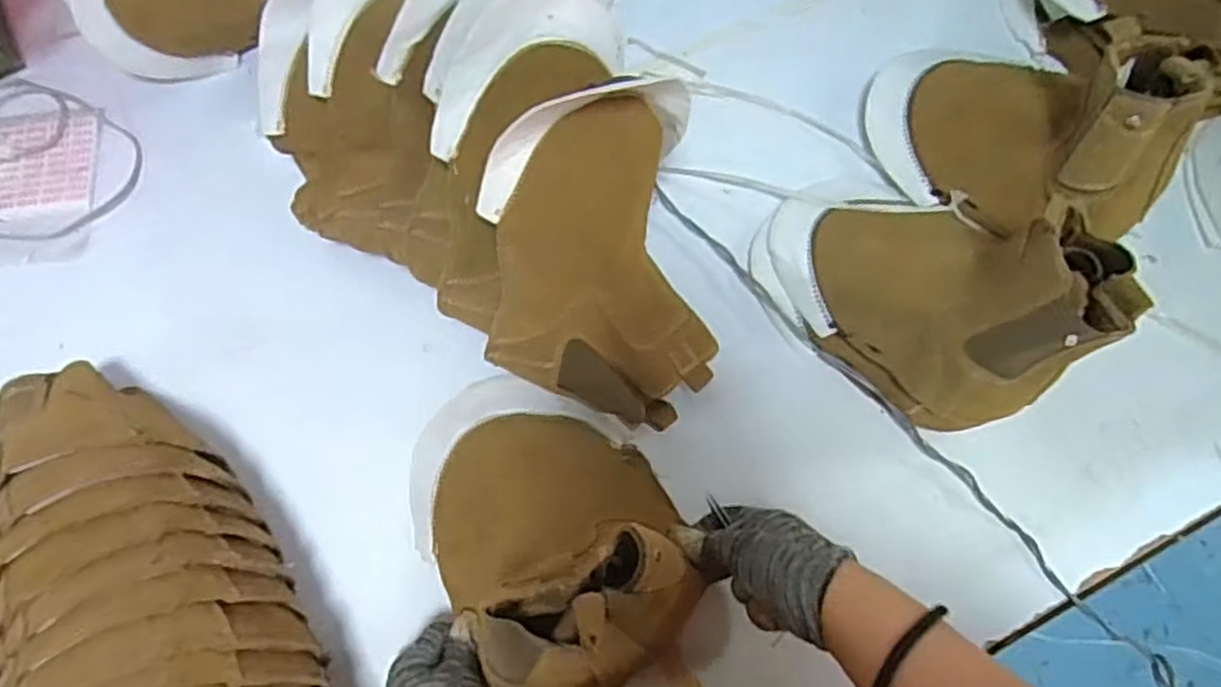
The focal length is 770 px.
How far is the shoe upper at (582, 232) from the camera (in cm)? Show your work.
Edges: (608, 84), (653, 429)
Real size ≈ 25.4 cm
Size in pixels = √((653 − 608)² + (429 − 84)²) = 348 px
Distance from the camera = focal length × real size ÷ size in pixels = 770 × 25.4 ÷ 348 = 56.2 cm
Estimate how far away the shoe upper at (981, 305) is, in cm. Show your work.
Edges: (819, 296), (1152, 305)
Real size ≈ 24.9 cm
Size in pixels = √((1152 − 819)² + (305 − 296)²) = 333 px
Distance from the camera = focal length × real size ÷ size in pixels = 770 × 24.9 ÷ 333 = 57.6 cm
